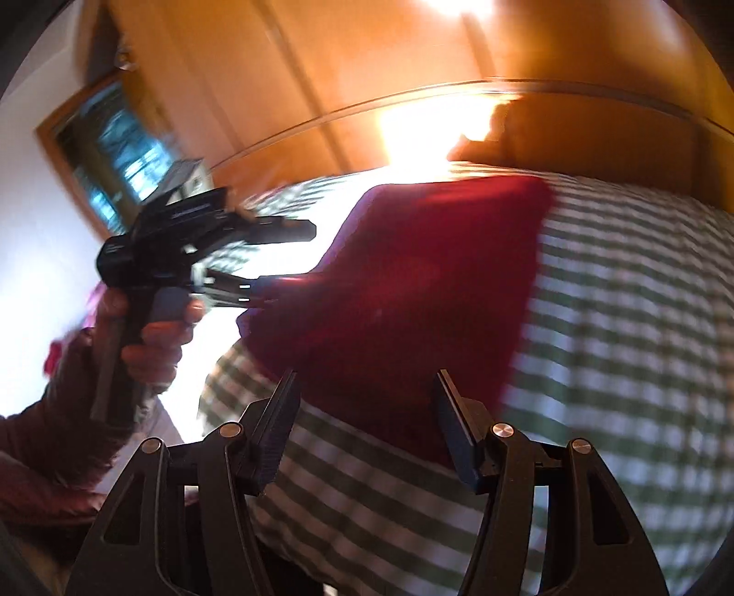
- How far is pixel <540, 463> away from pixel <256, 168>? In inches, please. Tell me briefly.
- From pixel <540, 463> to pixel <256, 168> it is 38.2 in.
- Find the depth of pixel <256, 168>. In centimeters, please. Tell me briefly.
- In this image, the depth of pixel <256, 168> is roughly 78.9 cm.
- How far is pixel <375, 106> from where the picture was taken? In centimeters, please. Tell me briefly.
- Looking through the camera, pixel <375, 106> is about 49.1 cm away.
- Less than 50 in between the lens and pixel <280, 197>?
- Yes.
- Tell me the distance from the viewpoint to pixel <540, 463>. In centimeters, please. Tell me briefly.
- The estimated depth of pixel <540, 463> from the camera is 6.2 cm.
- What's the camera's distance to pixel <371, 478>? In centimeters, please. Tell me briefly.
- The camera sees pixel <371, 478> at a depth of 17.4 cm.
